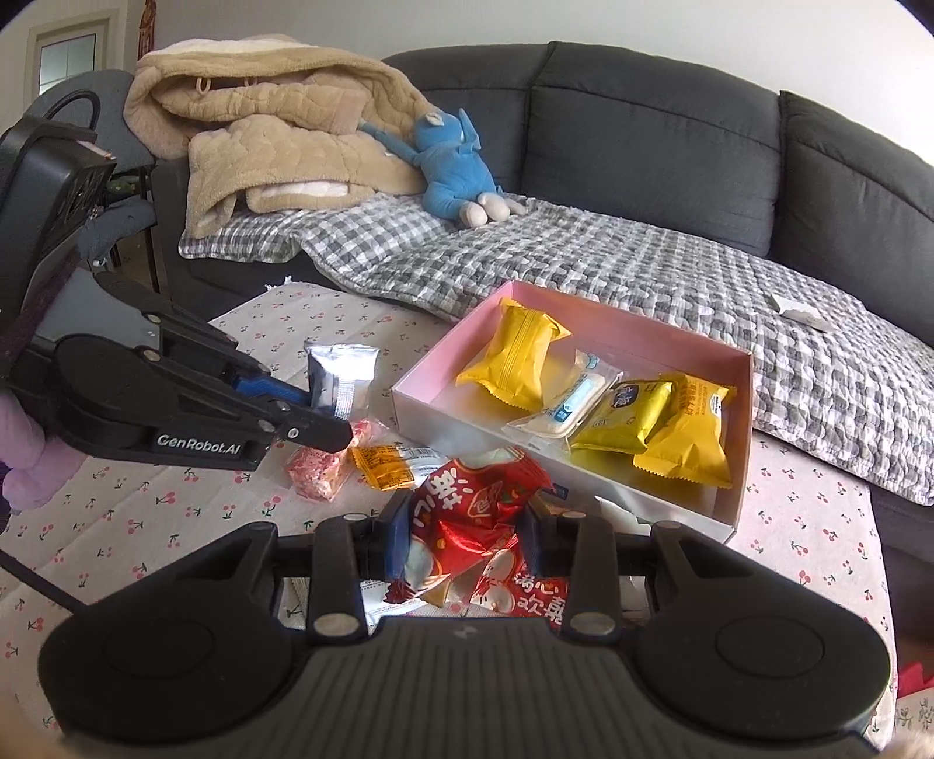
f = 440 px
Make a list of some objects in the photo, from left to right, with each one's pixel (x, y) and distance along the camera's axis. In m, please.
1. beige fleece blanket: [275, 119], 0.722 m
2. clear plastic snack packet: [341, 376], 0.196 m
3. yellow snack packet: [387, 467], 0.279 m
4. pink cardboard box: [441, 415], 0.293 m
5. blue plush toy: [460, 185], 0.737 m
6. yellow snack packet: [511, 367], 0.342 m
7. clear plastic snack packet: [550, 430], 0.303 m
8. yellow snack packet: [623, 421], 0.289 m
9. yellow snack packet: [687, 446], 0.269 m
10. black leather sofa: [784, 178], 0.631 m

